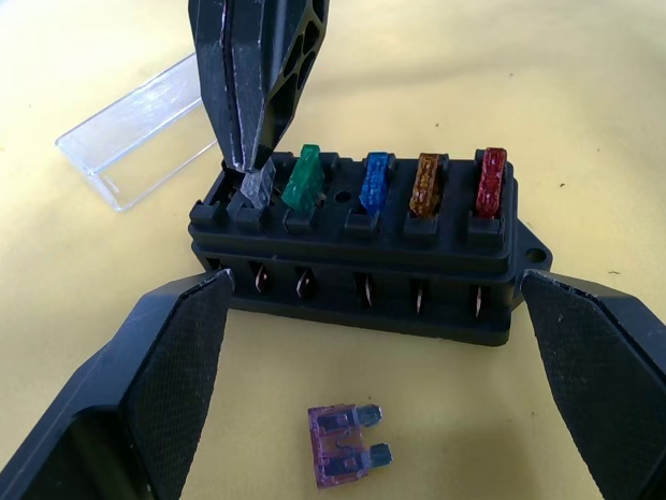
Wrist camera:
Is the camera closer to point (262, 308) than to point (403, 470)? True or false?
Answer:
false
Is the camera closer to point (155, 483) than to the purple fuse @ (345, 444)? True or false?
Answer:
true
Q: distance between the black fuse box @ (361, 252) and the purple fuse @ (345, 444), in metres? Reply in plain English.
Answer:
The vector from the black fuse box @ (361, 252) to the purple fuse @ (345, 444) has a length of 0.048 metres.
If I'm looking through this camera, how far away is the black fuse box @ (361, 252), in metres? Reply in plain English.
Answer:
The black fuse box @ (361, 252) lies at roughly 0.111 metres from the camera.
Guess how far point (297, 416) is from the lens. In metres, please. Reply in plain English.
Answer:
The photo places point (297, 416) at a depth of 0.113 metres.
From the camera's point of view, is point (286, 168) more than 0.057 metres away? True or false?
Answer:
true
